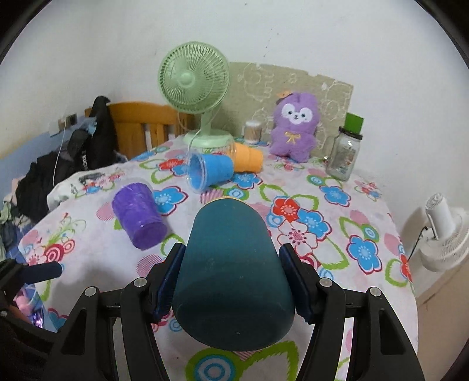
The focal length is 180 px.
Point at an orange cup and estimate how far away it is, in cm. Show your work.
Position in the image: (248, 159)
Edges: (243, 171), (247, 146)
Size in the image = sqrt((247 - 243)^2 + (171 - 146)^2) = 25 px
True size: about 5.7 cm
Distance from the camera = focal length * true size / size in the image = 180 * 5.7 / 25 = 41.0 cm
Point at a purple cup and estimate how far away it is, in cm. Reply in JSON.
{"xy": [134, 207], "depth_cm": 21.0}
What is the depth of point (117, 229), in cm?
24.4
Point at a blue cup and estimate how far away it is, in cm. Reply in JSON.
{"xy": [205, 170], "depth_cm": 30.6}
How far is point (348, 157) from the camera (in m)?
0.40
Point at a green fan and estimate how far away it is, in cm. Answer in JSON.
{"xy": [194, 73], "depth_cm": 37.3}
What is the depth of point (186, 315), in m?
0.07
